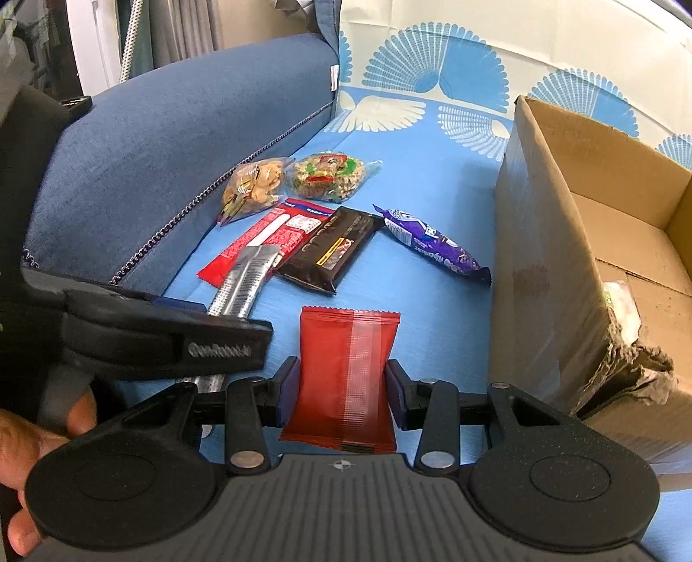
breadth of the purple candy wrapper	2.3 centimeters
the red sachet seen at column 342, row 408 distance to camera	13.3 centimeters
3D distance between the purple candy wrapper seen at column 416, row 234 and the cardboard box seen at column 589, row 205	24.2 centimeters
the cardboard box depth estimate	29.7 centimeters
